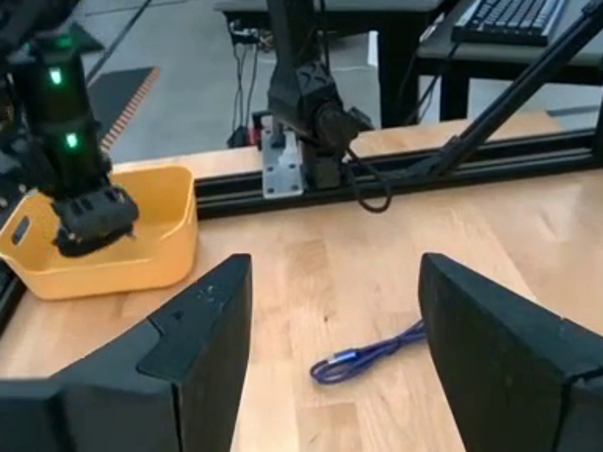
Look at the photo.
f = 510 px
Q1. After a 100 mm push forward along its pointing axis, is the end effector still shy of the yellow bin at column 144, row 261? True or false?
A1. True

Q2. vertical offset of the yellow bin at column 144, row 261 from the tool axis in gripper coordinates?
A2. Down by 187 mm

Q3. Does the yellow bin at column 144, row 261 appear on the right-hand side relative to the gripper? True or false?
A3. False

